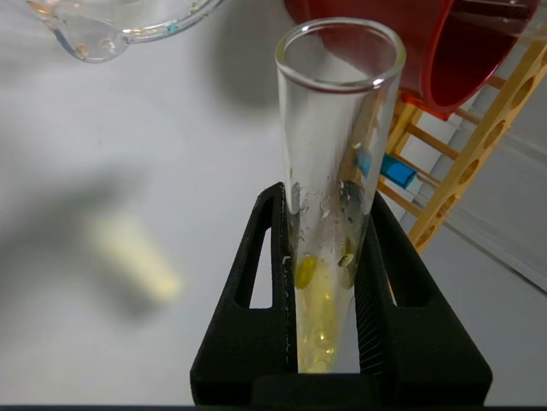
> Which is nearer in depth, the spot at (490,210) or the container at pixel (120,23)?
The container at pixel (120,23)
> How far away from the viewer does the spot at (86,127) sit?
Approx. 15.7 cm
> the depth at the spot at (154,168)?
Approx. 19.3 cm
> In terms of distance to the camera, which is greater: the spot at (494,154) or the spot at (436,226)?
The spot at (494,154)
